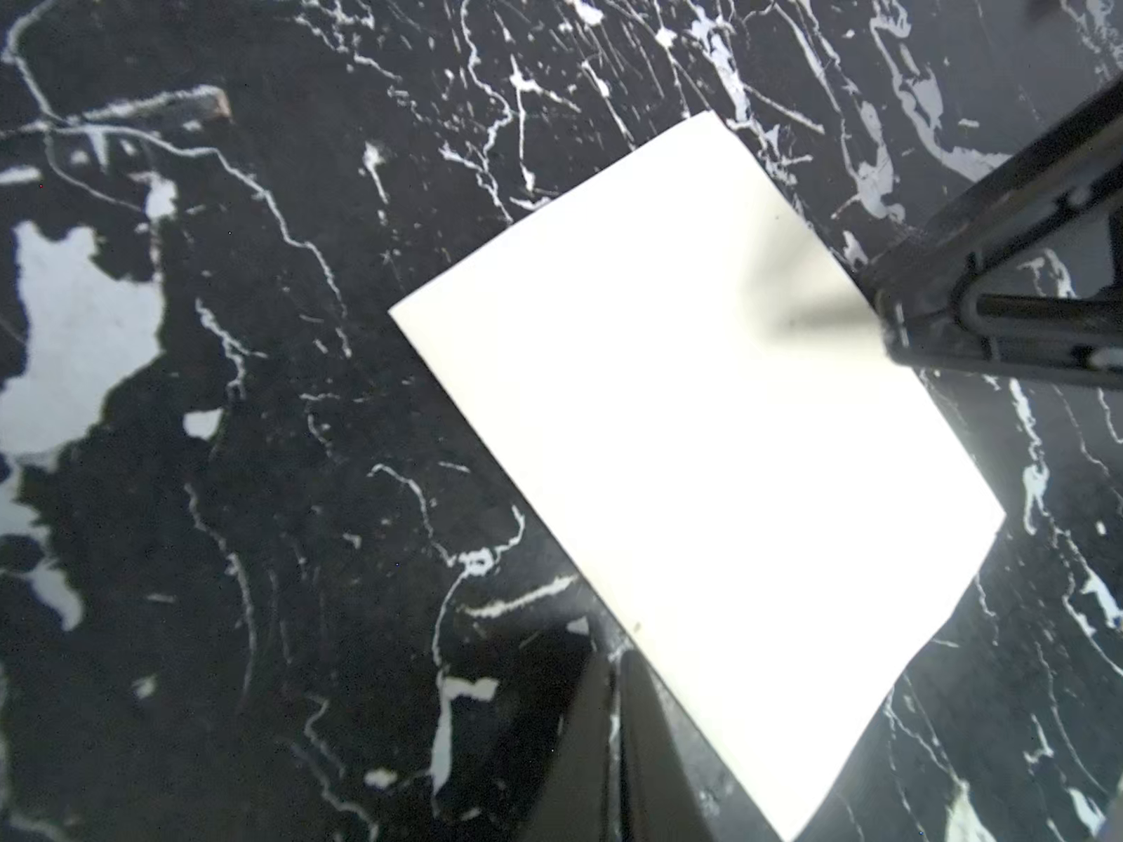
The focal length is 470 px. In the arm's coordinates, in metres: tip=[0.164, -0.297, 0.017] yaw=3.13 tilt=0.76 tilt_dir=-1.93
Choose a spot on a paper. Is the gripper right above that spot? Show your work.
Paper: pixel (648, 343)
Spot straight below the gripper: (608, 666)
Error right in the picture ≈ 0.010 m
Error up in the picture ≈ 0.069 m
Picture right, in the arm's axes = (cos(yaw), sin(yaw)) = (cos(3.13), sin(3.13)) = (-1.000, 0.012)
Picture up, in the arm's axes = (-sin(yaw), cos(yaw)) = (-0.012, -1.000)
Move = error right · picture right + error up · picture up = 0.010 · (-1.000, 0.012) + 0.069 · (-0.012, -1.000) = (-0.011, -0.069) m
Target = tip + move = (0.164, -0.297) + (-0.011, -0.069) = (0.153, -0.366) m
Distance to move = √((-0.011)² + (-0.069)²) = 0.070 m
Lined up (within 0.02 m)? 0.070 ≥ 0.02, so no
